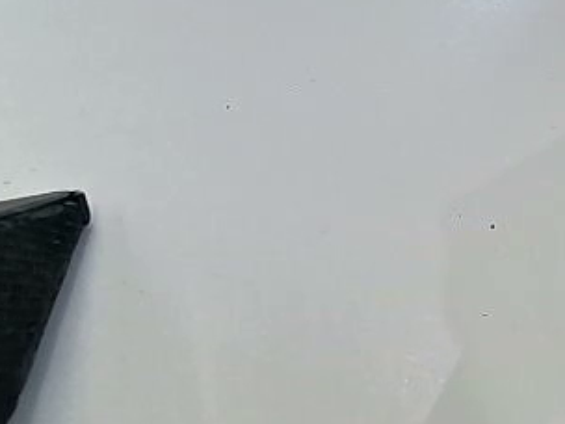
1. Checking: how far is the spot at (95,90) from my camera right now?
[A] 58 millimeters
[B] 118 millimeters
[B]
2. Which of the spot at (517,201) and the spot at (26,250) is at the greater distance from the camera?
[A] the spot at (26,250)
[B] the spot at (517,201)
[B]
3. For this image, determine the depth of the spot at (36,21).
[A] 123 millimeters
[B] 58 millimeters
[A]
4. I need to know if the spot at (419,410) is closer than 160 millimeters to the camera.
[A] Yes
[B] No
[A]
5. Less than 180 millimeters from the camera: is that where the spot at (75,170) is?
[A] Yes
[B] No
[A]
